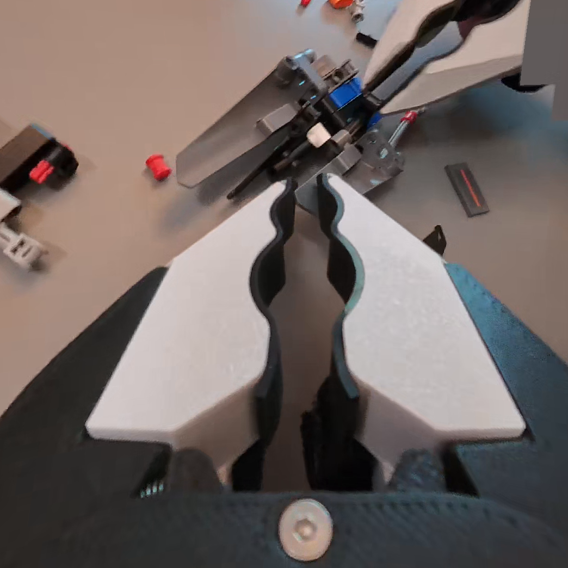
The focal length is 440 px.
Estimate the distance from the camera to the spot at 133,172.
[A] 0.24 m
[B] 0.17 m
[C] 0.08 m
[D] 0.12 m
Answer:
[B]
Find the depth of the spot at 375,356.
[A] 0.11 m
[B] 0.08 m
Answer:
[B]
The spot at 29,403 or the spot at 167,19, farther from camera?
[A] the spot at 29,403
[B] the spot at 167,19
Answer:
[B]
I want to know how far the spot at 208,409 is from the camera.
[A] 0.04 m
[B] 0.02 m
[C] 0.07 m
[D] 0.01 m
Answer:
[C]
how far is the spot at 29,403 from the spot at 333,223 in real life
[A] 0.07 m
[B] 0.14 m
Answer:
[A]
